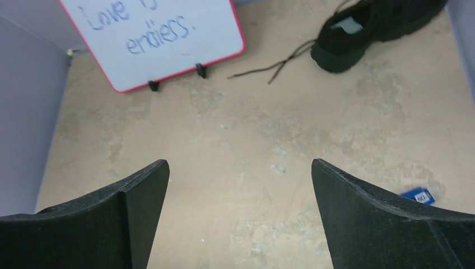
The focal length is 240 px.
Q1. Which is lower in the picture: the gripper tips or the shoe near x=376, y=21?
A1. The gripper tips

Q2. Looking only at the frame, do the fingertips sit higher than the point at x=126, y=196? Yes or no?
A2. Yes

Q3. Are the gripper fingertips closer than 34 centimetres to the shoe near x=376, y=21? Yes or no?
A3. No

